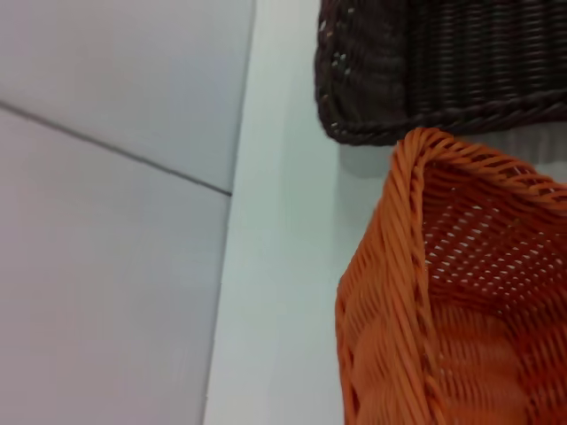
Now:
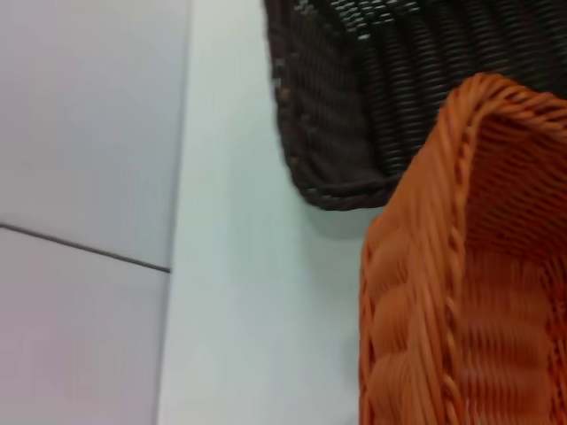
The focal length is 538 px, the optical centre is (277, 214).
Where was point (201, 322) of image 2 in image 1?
[259, 238]
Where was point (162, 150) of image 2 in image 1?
[228, 89]
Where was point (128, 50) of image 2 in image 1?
out of view
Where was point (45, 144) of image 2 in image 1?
[131, 79]
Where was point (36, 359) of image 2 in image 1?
[125, 253]
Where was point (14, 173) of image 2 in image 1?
[107, 102]
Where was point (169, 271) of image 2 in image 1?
[230, 194]
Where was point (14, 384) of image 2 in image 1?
[108, 270]
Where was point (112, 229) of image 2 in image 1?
[185, 155]
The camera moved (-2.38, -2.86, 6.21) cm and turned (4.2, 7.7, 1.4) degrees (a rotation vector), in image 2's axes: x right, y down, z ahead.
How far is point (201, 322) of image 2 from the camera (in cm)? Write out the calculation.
Same point in image 1: (259, 238)
Lens distortion: small
Without the rotation = (259, 238) rotated by (-4.2, -7.7, -1.4) degrees = (187, 280)
Disparity in y = 280 - 322 = -42 px
Pixels from centre = 280 - 214 = 66 px
Depth = (focal length * move down - pixels from centre * move ahead) / disparity = (538 * (-2.86) - 66 * 6.21) / (-42) = (-1538.68 - 409.86) / (-42) = -1948.54 / (-42) = 46.4 cm
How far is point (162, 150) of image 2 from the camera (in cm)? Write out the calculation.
Same point in image 1: (228, 89)
Lens distortion: small
Without the rotation = (228, 89) rotated by (-4.2, -7.7, -1.4) degrees = (152, 130)
Disparity in y = 130 - 150 = -20 px
Pixels from centre = 130 - 214 = -84 px
Depth = (focal length * move down - pixels from centre * move ahead) / disparity = (538 * (-2.86) - (-84) * 6.21) / (-20) = (-1538.68 - (-521.64)) / (-20) = -1017.04 / (-20) = 50.9 cm
